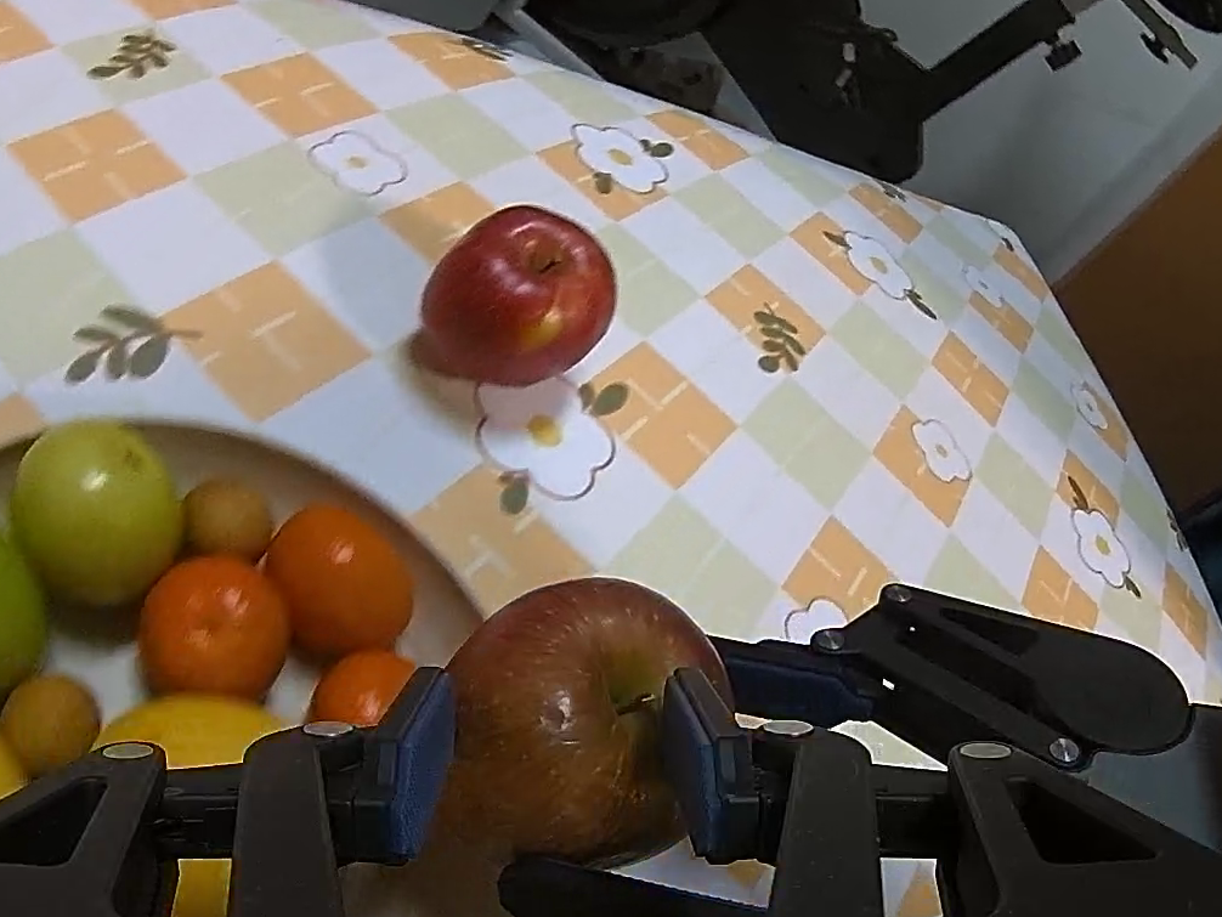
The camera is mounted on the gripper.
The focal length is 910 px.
Where is the plate held green fruits located with respect to the camera? Answer as x, y, z in centimeters, with axes x right, y down, z forward. -> (-10.9, 0.9, 19.6)
